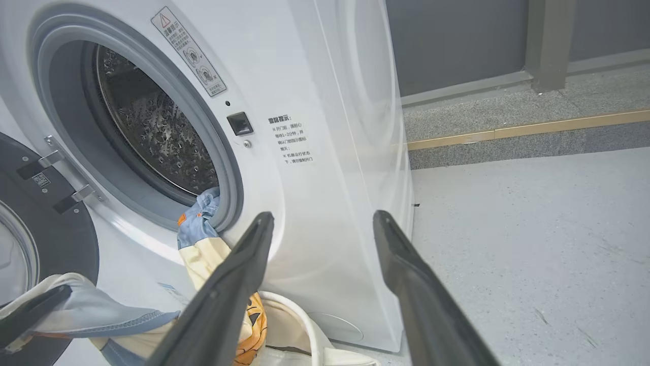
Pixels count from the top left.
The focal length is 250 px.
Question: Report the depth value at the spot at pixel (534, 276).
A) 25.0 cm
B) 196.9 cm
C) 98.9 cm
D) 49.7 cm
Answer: D)

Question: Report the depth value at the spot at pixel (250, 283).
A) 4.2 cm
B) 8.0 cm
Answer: B)

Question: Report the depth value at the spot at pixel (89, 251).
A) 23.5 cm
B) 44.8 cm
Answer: B)

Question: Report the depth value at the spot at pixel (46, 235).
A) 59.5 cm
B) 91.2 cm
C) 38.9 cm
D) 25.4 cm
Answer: C)

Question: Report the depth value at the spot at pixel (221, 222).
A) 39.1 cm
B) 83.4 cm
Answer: A)

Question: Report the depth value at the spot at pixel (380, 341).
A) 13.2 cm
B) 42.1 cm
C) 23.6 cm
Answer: B)

